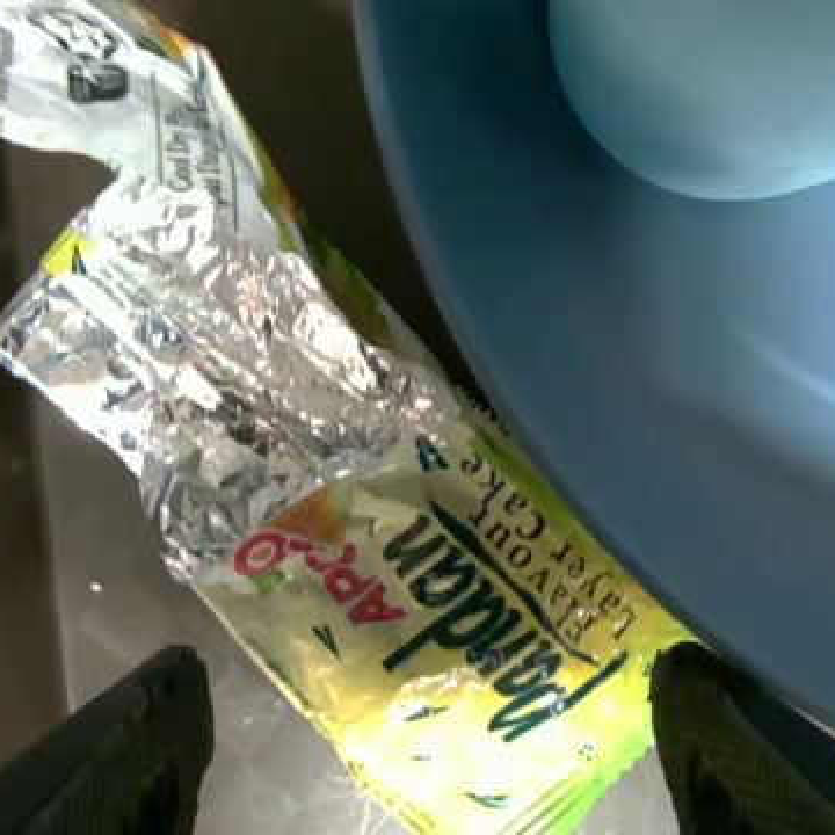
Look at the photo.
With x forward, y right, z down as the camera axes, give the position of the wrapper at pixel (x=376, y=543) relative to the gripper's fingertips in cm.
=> (2.1, -0.7, -1.5)
